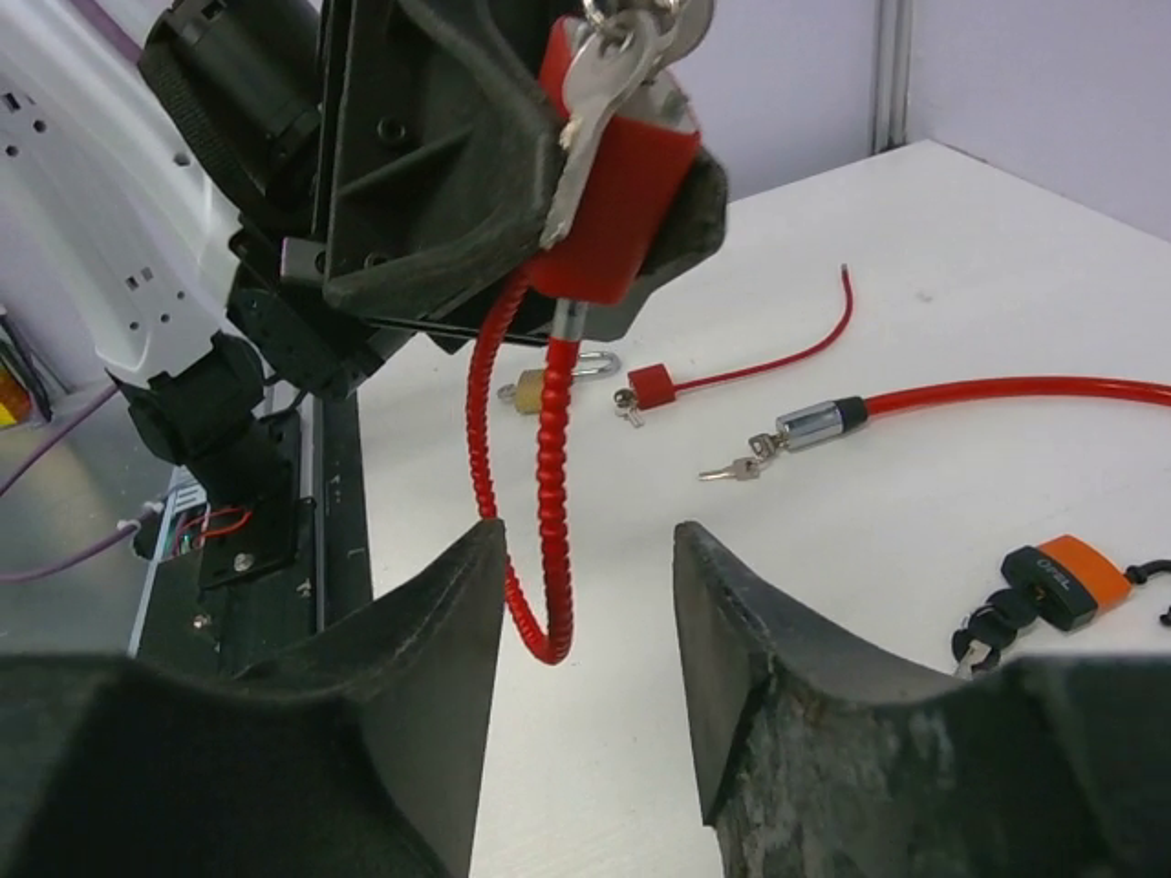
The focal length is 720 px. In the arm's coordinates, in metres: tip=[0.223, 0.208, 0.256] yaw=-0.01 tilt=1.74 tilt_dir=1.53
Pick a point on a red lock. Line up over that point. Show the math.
Red lock: at (648, 150)
Where the gripper would land: (588, 536)
Error right in the image: about 0.023 m
Error up in the image: about -0.004 m
Image right, in the arm's axes = (cos(yaw), sin(yaw)) = (cos(-0.01), sin(-0.01)) = (1.000, -0.010)
Image up, in the arm's axes = (-sin(yaw), cos(yaw)) = (0.010, 1.000)
Move = error right * image right + error up * image up = 0.023 * (1.000, -0.010) + (-0.004) * (0.010, 1.000) = (0.023, -0.004) m
New position = tip + move = (0.223, 0.208) + (0.023, -0.004) = (0.246, 0.204) m
Distance to move = sqrt(0.023^2 + (-0.004)^2) = 0.023 m
Lined up already (within 0.02 m)? 0.023 >= 0.02, so no
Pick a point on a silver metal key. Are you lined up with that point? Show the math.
Silver metal key: at (608, 72)
Where the gripper would land: (588, 536)
Error right in the image: about 0.019 m
Error up in the image: about -0.001 m
Image right, in the arm's axes = (cos(yaw), sin(yaw)) = (cos(-0.01), sin(-0.01)) = (1.000, -0.010)
Image up, in the arm's axes = (-sin(yaw), cos(yaw)) = (0.010, 1.000)
Move = error right * image right + error up * image up = 0.019 * (1.000, -0.010) + (-0.001) * (0.010, 1.000) = (0.019, -0.001) m
New position = tip + move = (0.223, 0.208) + (0.019, -0.001) = (0.242, 0.207) m
Distance to move = sqrt(0.019^2 + (-0.001)^2) = 0.019 m
Lined up (within 0.02 m)? 0.019 < 0.02, so yes
